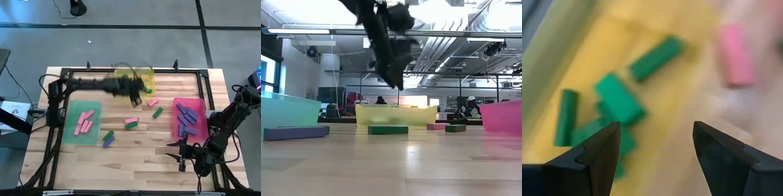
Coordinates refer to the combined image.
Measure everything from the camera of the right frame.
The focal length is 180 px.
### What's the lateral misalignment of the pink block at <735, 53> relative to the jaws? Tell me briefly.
Maybe 9.6 cm to the right.

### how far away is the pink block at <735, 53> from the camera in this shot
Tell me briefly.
Approximately 20.1 cm.

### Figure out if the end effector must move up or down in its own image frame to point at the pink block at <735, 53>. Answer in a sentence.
The answer is up.

